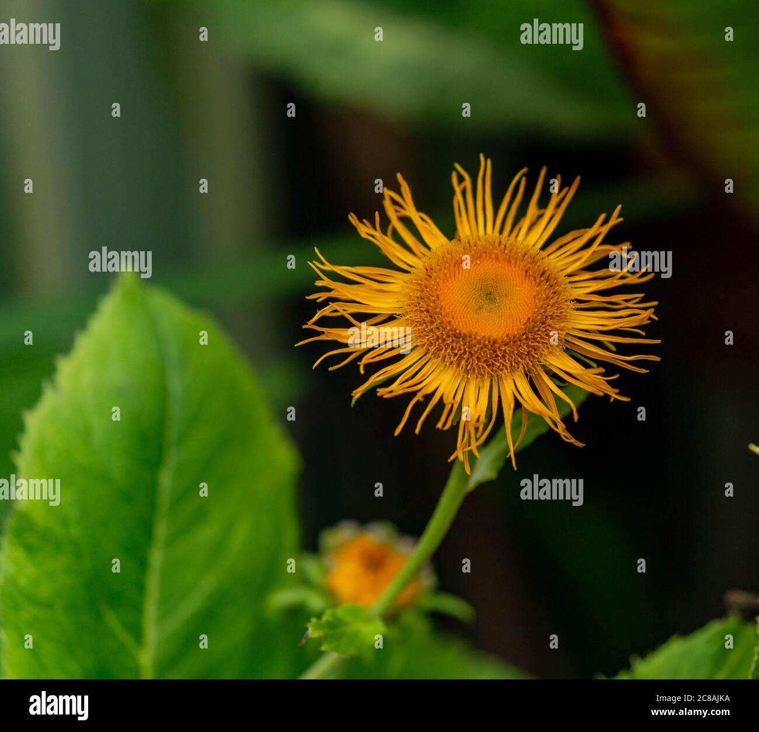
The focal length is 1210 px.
Prompt: What width must the gripper clear to close on the hairy flower disc at (484, 308) (cm)?
Response: Close to 7.2 cm.

Prompt: How wide does the pollen disc florets at (487, 305) measure (cm)?
Response: Somewhere near 3.5 cm.

Prompt: What's the depth of the green stem at (411, 565) in this frame (cm)?
Response: Depth: 25.7 cm.

Prompt: Roughly how far is the pollen disc florets at (487, 305) from the green stem at (411, 565) in the actual scene (cm)?
Response: Estimated: 5.9 cm.

